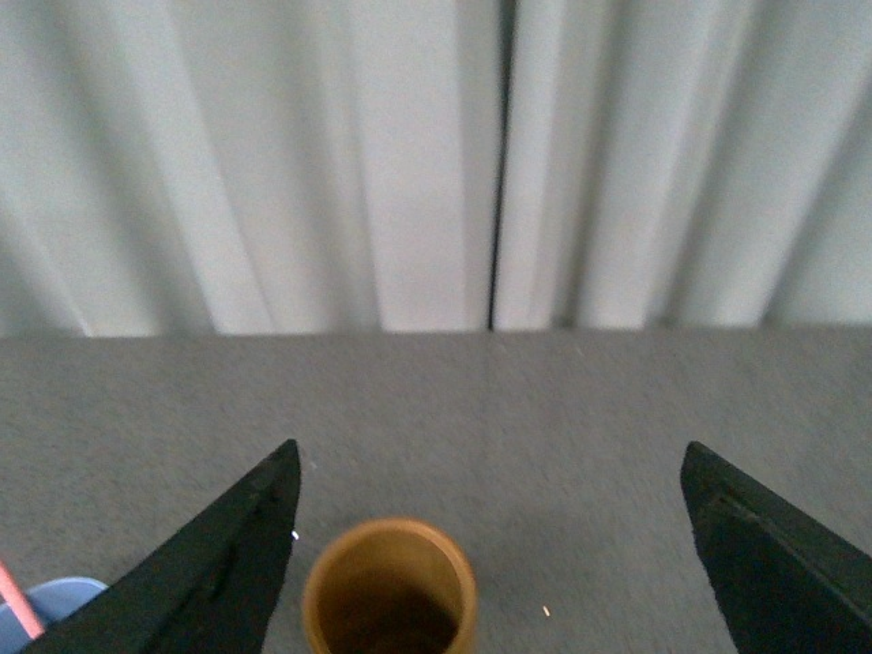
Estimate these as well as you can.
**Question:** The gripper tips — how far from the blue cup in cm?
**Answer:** 29.7 cm

